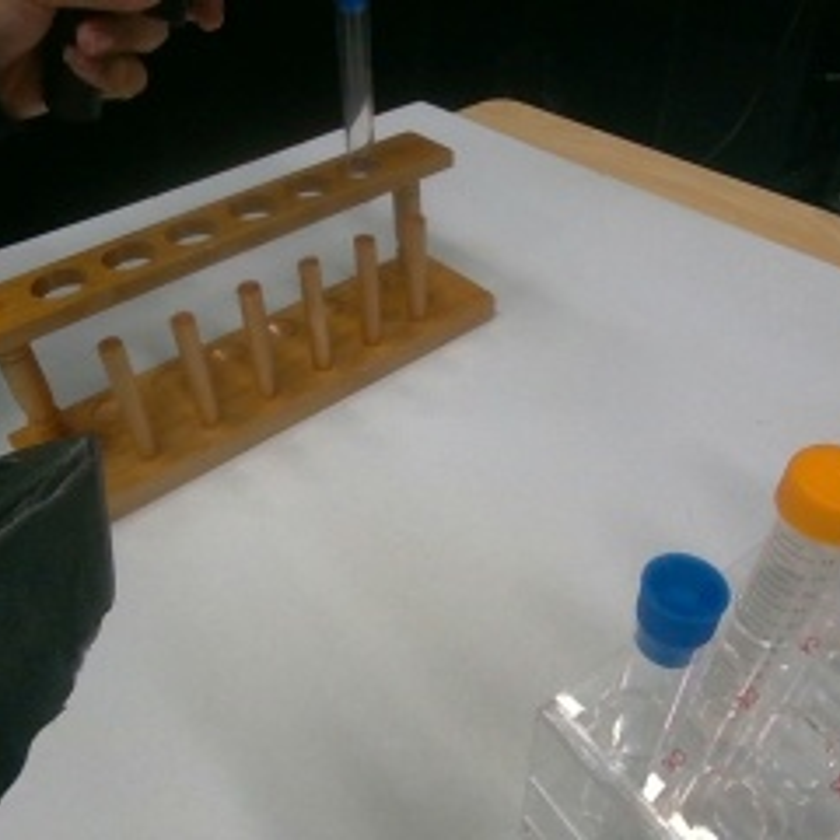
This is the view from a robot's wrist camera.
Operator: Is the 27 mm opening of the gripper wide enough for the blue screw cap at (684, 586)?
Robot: Yes
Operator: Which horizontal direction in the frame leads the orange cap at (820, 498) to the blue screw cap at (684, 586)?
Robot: Left
